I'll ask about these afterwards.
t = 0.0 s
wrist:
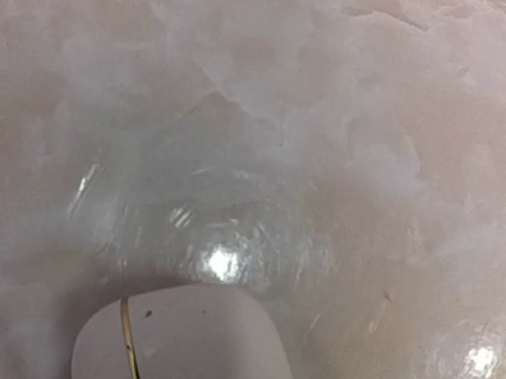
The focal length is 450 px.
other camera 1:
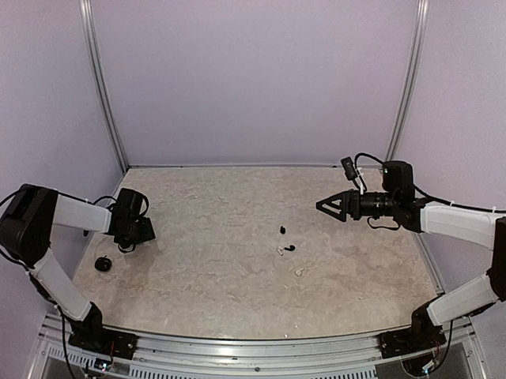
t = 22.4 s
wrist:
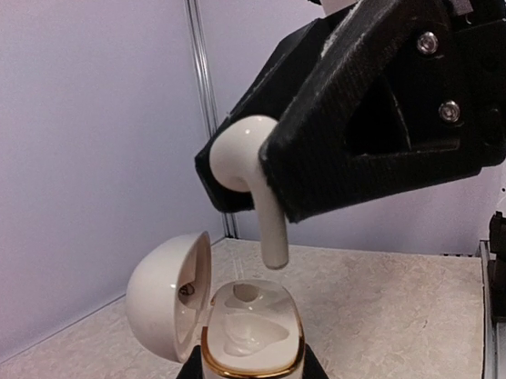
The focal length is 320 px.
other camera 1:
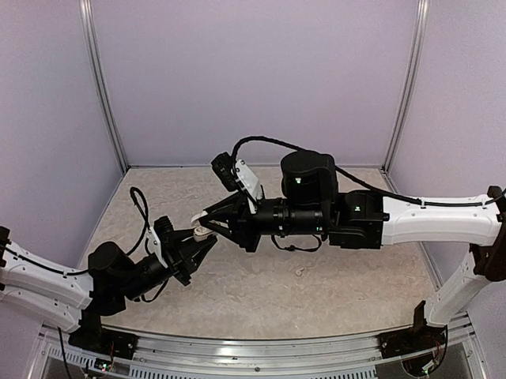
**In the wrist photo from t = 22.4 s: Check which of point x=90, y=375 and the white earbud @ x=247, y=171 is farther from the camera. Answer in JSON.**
{"value": "point x=90, y=375"}

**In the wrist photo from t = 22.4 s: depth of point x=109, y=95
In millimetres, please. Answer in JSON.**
{"value_mm": 690}

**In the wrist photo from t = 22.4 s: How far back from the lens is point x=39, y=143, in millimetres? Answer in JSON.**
{"value_mm": 553}

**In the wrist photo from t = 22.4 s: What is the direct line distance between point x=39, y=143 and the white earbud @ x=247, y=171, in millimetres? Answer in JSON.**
{"value_mm": 664}

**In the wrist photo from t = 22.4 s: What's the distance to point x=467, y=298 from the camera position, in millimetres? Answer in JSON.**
{"value_mm": 442}

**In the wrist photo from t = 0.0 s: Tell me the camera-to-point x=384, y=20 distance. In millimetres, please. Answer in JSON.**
{"value_mm": 133}

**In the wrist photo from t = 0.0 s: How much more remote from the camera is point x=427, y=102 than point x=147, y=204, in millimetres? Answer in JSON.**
{"value_mm": 20}

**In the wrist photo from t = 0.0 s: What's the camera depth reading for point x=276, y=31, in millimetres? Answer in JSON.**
{"value_mm": 125}

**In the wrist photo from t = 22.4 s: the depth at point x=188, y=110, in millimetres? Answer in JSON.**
{"value_mm": 903}

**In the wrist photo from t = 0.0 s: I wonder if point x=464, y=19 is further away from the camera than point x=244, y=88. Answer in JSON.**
{"value": true}

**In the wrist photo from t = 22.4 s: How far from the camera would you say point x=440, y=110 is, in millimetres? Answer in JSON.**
{"value_mm": 78}

